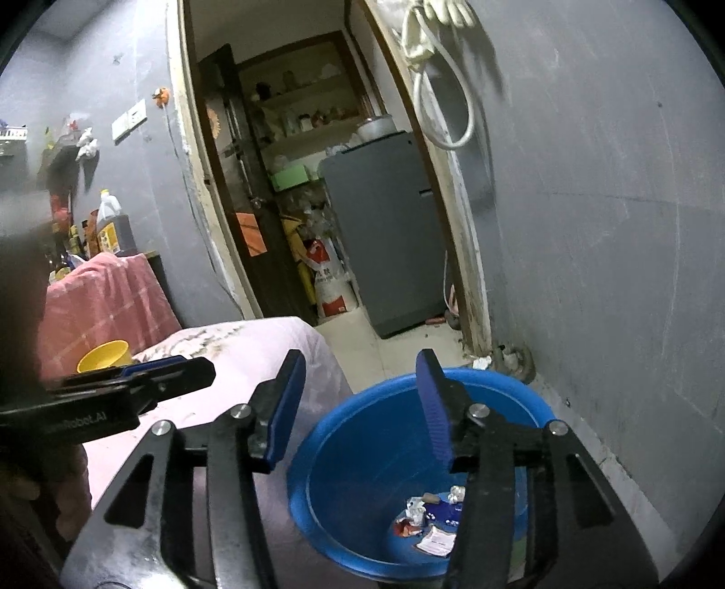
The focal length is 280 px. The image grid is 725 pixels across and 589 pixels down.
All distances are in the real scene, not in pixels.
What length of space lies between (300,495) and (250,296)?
70.2 cm

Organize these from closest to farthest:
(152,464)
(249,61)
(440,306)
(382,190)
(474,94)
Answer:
(152,464) → (474,94) → (382,190) → (440,306) → (249,61)

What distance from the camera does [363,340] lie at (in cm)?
135.4

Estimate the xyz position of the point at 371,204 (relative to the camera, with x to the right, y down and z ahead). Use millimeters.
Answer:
(59, -339, 1087)

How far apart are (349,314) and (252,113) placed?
1.581 meters

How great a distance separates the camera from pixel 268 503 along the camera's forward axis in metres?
0.173

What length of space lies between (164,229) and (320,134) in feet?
4.900

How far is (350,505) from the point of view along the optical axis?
0.917 ft

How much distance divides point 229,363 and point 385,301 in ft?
3.139

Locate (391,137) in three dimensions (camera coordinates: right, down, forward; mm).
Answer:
(143, -625, 1030)

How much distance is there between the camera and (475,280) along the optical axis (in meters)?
0.826

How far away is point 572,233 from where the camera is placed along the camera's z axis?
446mm

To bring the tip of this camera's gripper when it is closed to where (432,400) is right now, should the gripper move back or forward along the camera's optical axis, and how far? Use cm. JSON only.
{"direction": "back", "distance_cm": 3.8}

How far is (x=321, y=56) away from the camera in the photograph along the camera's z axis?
1.577 meters

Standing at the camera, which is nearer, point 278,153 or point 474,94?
point 474,94

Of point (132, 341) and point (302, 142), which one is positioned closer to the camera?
point (132, 341)

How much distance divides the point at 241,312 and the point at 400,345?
0.705 m

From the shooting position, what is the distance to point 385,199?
3.572 ft

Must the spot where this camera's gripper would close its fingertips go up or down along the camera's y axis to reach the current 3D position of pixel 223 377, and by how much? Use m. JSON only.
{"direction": "down", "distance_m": 0.065}

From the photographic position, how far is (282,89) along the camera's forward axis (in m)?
1.662

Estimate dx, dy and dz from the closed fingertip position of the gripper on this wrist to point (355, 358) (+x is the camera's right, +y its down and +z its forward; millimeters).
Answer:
(-11, 279, 1102)

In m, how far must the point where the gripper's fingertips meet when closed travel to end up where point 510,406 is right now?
0.230

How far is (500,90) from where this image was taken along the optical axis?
468 millimetres

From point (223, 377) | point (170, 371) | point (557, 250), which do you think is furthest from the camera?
point (557, 250)

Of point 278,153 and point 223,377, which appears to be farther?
point 278,153

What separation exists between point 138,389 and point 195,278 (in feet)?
2.555

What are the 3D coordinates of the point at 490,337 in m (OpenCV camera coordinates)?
(0.466, 0.171, 0.880)
